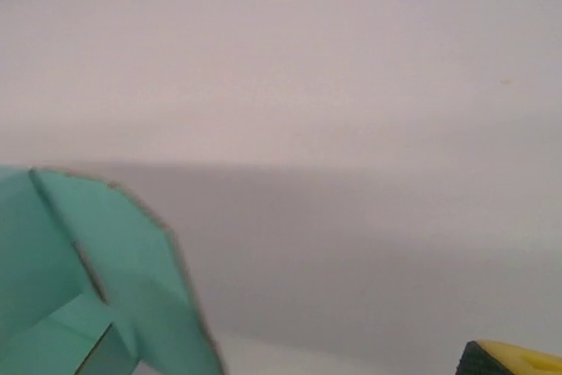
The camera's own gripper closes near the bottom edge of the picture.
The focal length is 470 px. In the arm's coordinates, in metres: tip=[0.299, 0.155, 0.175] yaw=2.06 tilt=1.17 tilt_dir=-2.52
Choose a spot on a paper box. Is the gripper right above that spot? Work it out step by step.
Paper box: at (58, 263)
Going straight down, the gripper lands: below the picture
Gap right in the picture: about -0.080 m
Gap up in the picture: about 0.062 m
Picture right, in the arm's axes = (cos(yaw), sin(yaw)) = (cos(2.06), sin(2.06)) = (-0.470, 0.883)
Picture up, in the arm's axes = (-sin(yaw), cos(yaw)) = (-0.883, -0.470)
Move = gap right * picture right + gap up * picture up = -0.080 * (-0.470, 0.883) + 0.062 * (-0.883, -0.470) = (-0.017, -0.100) m
Goal = tip + move = (0.299, 0.155) + (-0.017, -0.100) = (0.282, 0.055) m
Length of the move = sqrt((-0.017)^2 + (-0.100)^2) = 0.101 m
Lined up (within 0.02 m)? 0.101 >= 0.02, so no
